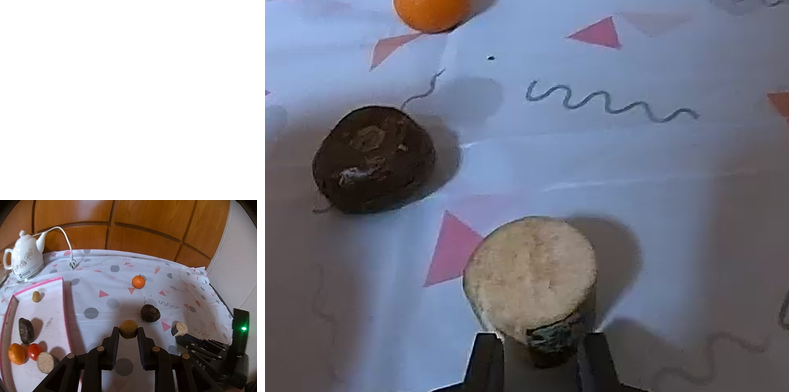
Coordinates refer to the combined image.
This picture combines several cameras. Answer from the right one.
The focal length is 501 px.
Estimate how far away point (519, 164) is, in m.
0.175
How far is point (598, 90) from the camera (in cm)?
19.5
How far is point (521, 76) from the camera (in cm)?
20.7
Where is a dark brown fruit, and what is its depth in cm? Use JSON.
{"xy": [374, 158], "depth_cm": 15.6}
